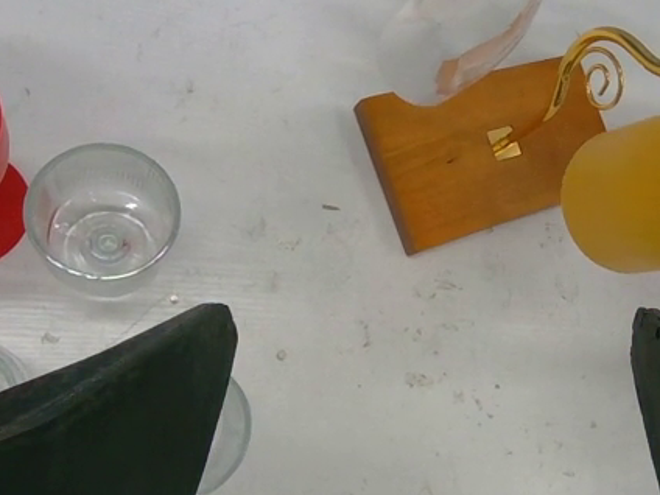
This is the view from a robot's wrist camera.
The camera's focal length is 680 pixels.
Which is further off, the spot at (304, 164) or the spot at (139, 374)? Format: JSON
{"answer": "spot at (304, 164)"}
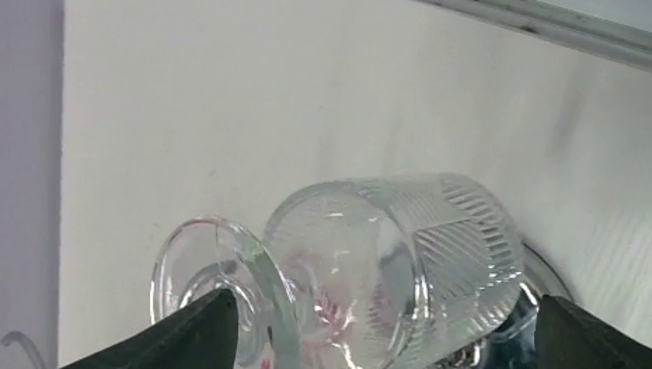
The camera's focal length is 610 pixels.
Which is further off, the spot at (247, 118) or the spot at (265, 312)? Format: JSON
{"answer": "spot at (247, 118)"}
